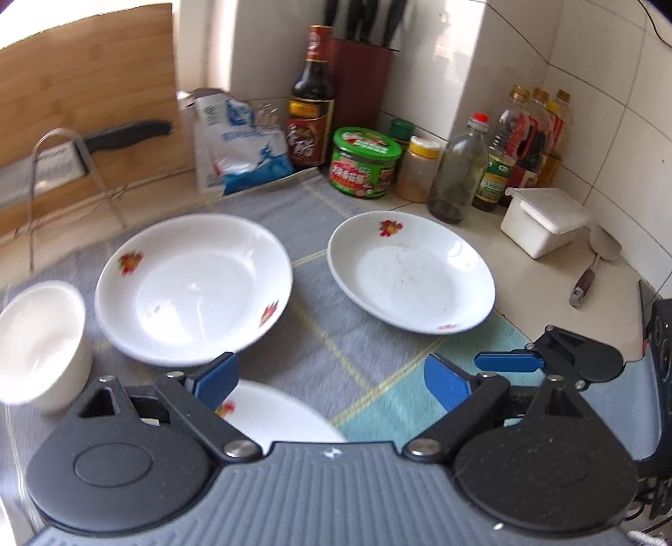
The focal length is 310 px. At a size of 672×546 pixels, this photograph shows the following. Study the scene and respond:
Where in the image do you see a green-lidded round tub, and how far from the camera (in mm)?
(365, 161), 421 mm

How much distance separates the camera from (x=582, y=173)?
59.8 centimetres

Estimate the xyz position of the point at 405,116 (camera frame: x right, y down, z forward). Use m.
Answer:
(0.124, -0.287, 0.488)

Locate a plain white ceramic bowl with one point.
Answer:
[40,344]

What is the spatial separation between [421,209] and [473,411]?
0.441m

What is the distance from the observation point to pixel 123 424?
0.190ft

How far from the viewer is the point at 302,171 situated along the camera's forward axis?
45.9cm

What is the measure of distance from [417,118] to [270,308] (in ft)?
1.372

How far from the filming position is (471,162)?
0.388m

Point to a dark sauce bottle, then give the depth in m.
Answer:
(312, 101), 0.405 m

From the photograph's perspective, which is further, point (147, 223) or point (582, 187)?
point (582, 187)

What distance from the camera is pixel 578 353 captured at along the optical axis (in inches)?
7.03

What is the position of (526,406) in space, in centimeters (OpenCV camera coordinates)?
(6.1, 4.1, 8.0)

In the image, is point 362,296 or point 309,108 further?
point 309,108

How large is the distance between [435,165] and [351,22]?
0.302 m

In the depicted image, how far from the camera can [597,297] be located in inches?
16.18

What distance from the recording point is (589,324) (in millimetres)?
356

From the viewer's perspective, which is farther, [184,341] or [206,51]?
[206,51]

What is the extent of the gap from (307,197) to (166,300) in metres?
0.253

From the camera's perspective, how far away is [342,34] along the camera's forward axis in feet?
1.439
